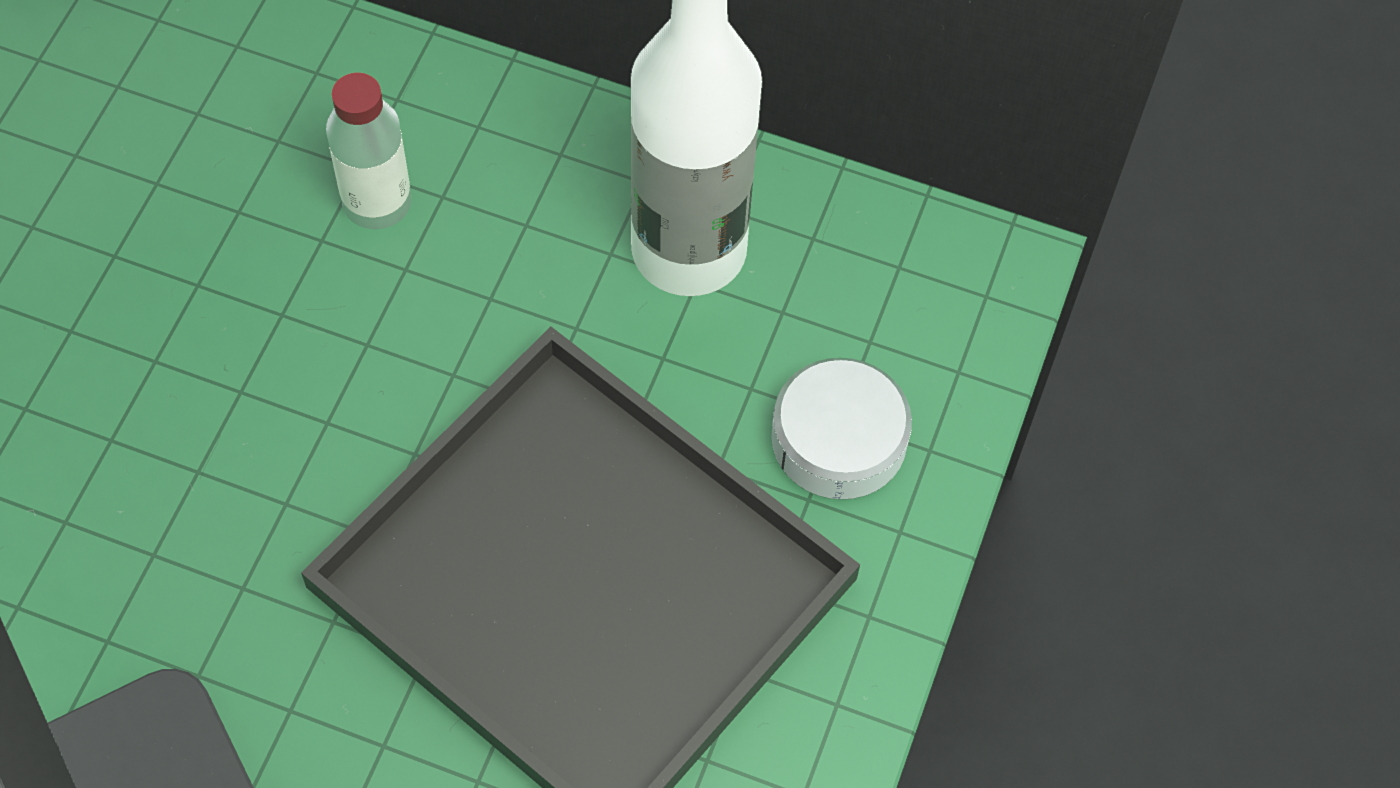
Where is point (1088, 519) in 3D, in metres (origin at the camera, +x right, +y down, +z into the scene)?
(0.415, 0.134, 2.371)

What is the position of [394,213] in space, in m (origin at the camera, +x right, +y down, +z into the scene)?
(-0.199, -0.118, 1.444)

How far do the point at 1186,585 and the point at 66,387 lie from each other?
4.362 ft

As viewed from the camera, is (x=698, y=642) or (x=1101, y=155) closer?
(x=698, y=642)

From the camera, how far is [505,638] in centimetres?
132.1

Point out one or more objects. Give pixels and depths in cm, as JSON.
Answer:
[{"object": "bottle", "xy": [367, 153], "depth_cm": 137.5}, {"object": "tray", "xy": [581, 577], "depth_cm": 134.0}]

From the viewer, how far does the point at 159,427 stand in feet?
4.535

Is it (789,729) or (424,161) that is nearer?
(789,729)

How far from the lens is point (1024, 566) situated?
2344 millimetres

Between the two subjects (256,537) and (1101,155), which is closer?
(256,537)

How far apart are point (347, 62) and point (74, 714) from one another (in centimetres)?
48.6

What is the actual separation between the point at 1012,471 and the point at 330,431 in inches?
44.80

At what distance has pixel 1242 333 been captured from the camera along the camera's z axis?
97.67 inches

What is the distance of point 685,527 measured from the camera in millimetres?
1357

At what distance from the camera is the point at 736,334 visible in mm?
1424

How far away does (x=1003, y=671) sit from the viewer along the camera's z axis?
2290 millimetres

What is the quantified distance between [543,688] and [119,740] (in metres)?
0.246

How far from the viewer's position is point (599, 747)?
1.292m
